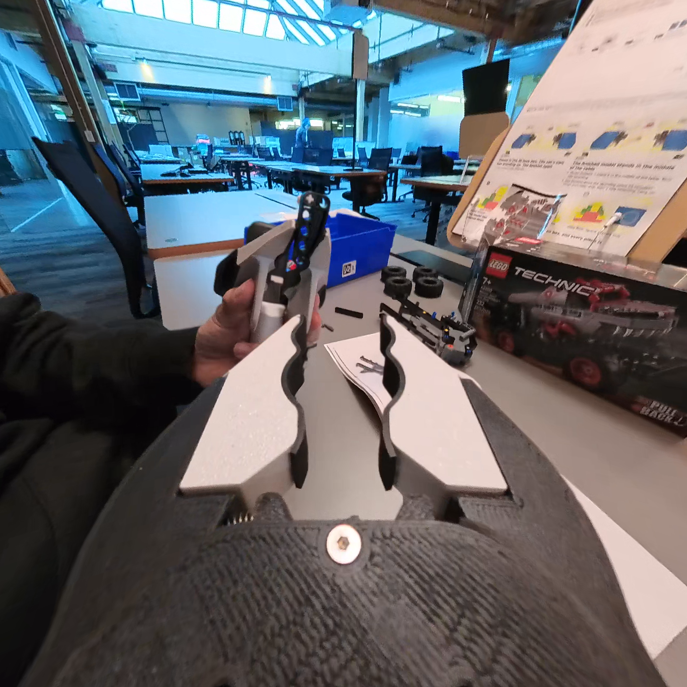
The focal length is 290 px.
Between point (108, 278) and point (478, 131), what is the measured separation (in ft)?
10.522

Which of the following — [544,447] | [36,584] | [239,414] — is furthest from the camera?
[544,447]

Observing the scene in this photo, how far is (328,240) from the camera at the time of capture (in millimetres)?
169

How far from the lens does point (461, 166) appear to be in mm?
4673

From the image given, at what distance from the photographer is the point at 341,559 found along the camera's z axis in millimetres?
51

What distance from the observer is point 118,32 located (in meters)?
4.536

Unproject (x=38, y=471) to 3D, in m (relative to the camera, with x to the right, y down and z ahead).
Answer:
(-0.230, 0.097, 0.218)

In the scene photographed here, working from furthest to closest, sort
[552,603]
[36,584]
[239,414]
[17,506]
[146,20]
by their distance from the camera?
[146,20]
[17,506]
[36,584]
[239,414]
[552,603]

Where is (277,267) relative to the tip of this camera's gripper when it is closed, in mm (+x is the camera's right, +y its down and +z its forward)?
(-61, -55, 110)

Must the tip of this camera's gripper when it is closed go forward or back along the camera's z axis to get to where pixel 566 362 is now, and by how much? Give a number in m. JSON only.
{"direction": "forward", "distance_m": 0.213}

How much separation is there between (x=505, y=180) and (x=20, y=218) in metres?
6.255

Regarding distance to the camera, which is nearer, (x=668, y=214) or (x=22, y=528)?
(x=22, y=528)

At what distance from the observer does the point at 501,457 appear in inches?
2.70

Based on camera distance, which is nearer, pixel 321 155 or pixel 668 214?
pixel 668 214

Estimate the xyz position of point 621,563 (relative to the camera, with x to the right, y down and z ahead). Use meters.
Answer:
(0.200, 0.158, 0.207)

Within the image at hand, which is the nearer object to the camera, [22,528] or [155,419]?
[22,528]

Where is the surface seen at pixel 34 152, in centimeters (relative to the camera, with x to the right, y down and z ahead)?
(-474.8, -293.3, 442.9)

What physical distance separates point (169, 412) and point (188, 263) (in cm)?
55.2

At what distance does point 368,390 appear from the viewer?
321 millimetres

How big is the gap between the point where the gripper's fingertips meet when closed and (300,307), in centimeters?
6.6

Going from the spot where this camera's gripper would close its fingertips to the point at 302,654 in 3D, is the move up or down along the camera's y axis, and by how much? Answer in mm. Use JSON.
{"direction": "down", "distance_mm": 56}

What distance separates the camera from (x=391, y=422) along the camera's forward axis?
7.7 centimetres

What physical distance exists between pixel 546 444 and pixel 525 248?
24.9 centimetres

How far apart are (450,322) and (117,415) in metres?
0.423

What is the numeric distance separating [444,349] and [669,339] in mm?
212

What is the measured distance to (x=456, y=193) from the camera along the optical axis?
2089mm

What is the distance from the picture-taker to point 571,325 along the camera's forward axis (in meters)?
0.347
